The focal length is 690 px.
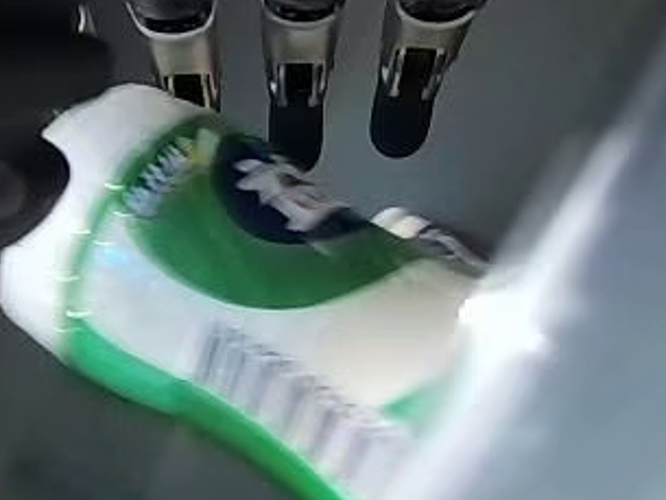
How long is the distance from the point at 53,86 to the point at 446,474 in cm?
7.0

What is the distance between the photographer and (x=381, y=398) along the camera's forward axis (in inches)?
3.74

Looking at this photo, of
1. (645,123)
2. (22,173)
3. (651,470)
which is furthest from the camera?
(645,123)

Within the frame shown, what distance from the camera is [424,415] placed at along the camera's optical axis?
0.094 m

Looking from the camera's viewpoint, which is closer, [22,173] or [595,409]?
[22,173]

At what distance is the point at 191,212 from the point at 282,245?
16mm

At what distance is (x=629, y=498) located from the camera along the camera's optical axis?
0.088 meters

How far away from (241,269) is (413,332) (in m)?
0.026

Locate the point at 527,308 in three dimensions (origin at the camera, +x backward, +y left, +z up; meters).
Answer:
(-0.101, -0.027, -0.008)

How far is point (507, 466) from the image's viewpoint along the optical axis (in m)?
0.096

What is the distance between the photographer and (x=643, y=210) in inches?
4.15

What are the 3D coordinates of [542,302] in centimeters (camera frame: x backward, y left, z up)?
(-10.3, -2.9, -0.8)

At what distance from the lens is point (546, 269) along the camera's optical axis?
0.105m

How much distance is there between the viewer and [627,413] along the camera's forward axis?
92mm

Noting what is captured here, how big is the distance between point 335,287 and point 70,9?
2.10 inches

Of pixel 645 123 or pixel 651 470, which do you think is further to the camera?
pixel 645 123

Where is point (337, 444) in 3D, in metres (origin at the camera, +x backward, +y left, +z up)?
(-0.095, 0.000, -0.027)

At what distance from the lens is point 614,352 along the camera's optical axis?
96 millimetres

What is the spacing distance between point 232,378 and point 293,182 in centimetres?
3.4

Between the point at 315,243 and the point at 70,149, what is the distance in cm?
4.3

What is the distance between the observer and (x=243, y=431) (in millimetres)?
98

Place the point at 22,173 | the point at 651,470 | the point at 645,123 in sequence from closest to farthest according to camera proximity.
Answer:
the point at 22,173 → the point at 651,470 → the point at 645,123

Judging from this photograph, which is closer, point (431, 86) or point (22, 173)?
point (22, 173)
